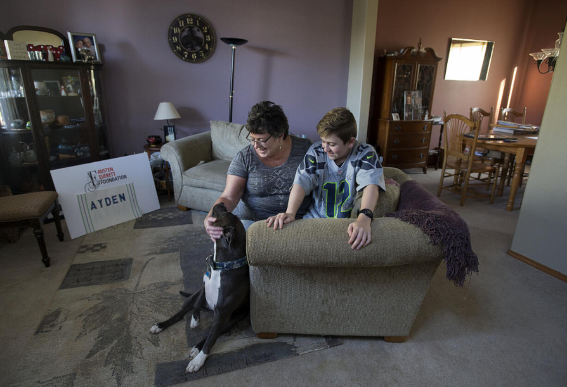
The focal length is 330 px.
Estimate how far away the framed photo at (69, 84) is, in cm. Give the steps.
Endpoints: (70, 75), (70, 96)
Actual size ≈ 19.3 cm
Size in pixels = 96 − 75 = 21 px
Distance from the camera = focal length × actual size / size in pixels = 330 × 19.3 / 21 = 303.3 cm
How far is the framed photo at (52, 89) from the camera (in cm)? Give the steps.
Endpoints: (45, 85), (60, 85)
Actual size ≈ 14.0 cm
Size in pixels = 60 − 45 = 15 px
Distance from the camera = focal length × actual size / size in pixels = 330 × 14.0 / 15 = 308.0 cm
